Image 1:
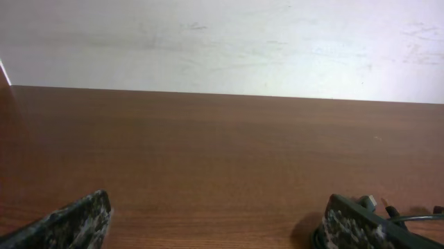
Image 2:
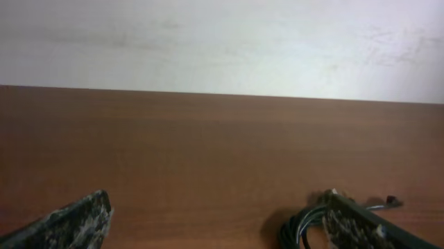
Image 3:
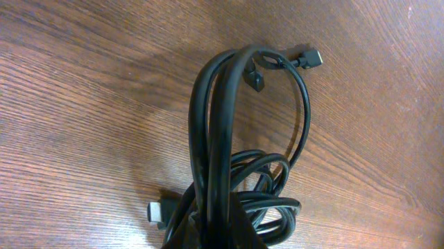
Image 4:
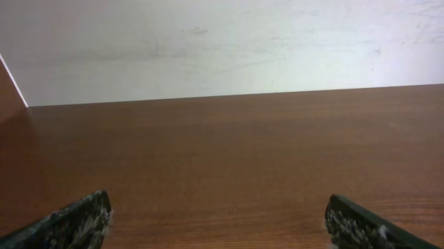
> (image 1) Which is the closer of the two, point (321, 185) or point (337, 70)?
The closer one is point (321, 185).
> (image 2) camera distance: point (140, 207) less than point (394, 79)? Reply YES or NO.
YES
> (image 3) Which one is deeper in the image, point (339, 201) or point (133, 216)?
Point (339, 201) is more distant.
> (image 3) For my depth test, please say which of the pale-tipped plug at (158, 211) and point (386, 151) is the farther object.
Point (386, 151) is deeper.
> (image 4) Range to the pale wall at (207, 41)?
553 millimeters or so.
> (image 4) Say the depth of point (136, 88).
Roughly 611 millimeters.
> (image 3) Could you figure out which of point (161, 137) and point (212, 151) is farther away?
Point (161, 137), it's more distant.
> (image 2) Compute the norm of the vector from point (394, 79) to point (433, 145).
About 250 millimeters, straight-line.
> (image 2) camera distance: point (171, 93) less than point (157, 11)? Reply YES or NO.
NO
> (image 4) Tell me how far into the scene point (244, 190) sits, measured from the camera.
It's roughly 326 millimeters from the lens.
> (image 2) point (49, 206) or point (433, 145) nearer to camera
Closer: point (49, 206)
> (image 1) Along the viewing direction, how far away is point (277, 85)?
Estimated at 613 millimeters.
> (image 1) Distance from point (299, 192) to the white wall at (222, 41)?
roughly 395 millimeters
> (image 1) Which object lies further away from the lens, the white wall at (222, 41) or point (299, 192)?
The white wall at (222, 41) is further.
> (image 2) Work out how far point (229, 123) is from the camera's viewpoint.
Looks like 500 millimeters.
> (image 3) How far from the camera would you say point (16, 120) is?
Around 118 millimeters.
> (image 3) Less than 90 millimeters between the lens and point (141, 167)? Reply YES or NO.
NO
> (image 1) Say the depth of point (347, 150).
Roughly 428 millimeters from the viewpoint.
